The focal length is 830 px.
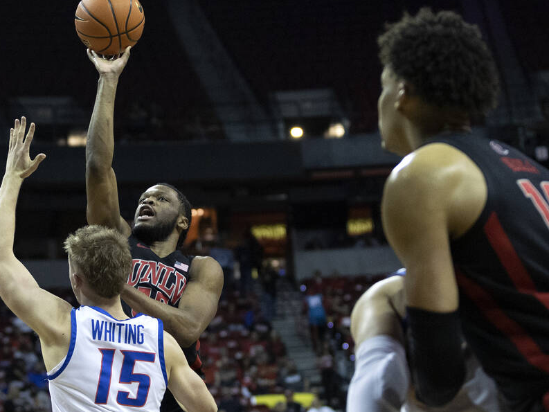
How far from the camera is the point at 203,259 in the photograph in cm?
462

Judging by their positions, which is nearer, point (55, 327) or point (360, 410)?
point (360, 410)

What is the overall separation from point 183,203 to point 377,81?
2040 cm

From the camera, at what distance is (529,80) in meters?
23.7

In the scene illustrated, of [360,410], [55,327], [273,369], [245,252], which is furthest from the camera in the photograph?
[245,252]

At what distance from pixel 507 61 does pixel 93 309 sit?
22.8 m

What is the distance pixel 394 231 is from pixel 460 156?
0.26 m

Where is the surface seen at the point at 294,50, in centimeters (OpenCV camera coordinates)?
(61, -472, 2557)

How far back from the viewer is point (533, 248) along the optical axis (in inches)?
80.4

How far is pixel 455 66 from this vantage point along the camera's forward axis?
2.16 meters

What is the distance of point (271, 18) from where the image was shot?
85.5ft

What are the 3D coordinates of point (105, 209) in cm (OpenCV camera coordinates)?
(-86, 2, 430)

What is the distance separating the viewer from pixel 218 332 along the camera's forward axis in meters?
17.7

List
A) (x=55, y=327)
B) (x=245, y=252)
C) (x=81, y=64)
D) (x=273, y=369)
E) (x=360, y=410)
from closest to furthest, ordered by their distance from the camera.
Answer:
(x=360, y=410) → (x=55, y=327) → (x=273, y=369) → (x=245, y=252) → (x=81, y=64)

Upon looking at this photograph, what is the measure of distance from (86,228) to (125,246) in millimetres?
177

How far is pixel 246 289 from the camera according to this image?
20303 mm

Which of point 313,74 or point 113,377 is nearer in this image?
point 113,377

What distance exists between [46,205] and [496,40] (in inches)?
544

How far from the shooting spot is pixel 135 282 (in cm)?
438

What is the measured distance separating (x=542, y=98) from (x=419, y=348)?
22.6 metres

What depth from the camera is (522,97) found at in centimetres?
2324

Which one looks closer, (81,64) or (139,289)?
(139,289)

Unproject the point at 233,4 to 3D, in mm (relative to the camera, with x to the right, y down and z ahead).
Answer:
(-1265, -6258, 26223)
